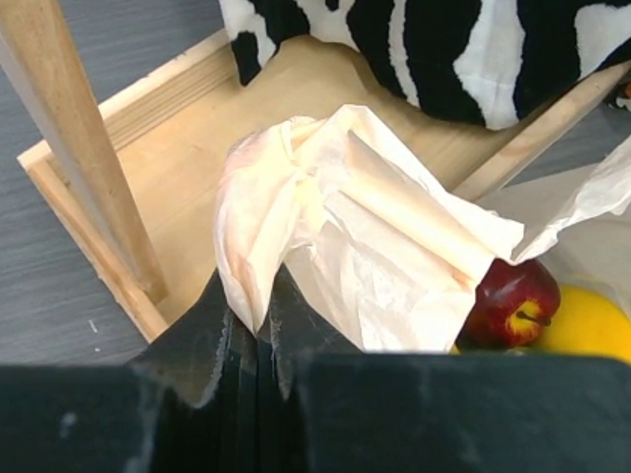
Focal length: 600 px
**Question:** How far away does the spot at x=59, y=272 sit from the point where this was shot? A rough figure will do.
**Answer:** 43 centimetres

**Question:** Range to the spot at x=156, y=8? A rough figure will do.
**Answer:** 54 centimetres

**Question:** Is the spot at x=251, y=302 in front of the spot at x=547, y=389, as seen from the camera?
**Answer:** No

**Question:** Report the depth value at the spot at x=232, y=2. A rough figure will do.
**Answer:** 38 centimetres

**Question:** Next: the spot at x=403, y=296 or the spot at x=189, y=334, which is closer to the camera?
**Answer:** The spot at x=189, y=334

